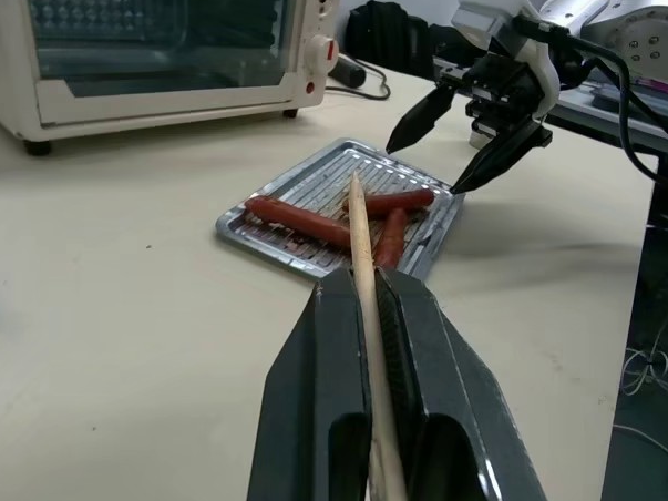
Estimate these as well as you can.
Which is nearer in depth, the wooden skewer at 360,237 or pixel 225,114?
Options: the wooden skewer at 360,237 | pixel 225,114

the wooden skewer at 360,237

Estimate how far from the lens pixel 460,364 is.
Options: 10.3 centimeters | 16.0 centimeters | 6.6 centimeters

6.6 centimeters

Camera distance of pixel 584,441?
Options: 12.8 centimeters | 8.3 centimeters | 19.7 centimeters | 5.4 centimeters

19.7 centimeters

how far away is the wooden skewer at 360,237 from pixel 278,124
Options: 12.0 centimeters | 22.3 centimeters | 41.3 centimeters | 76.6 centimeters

41.3 centimeters

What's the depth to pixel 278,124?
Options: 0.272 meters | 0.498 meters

0.498 meters

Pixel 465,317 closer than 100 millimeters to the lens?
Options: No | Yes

No

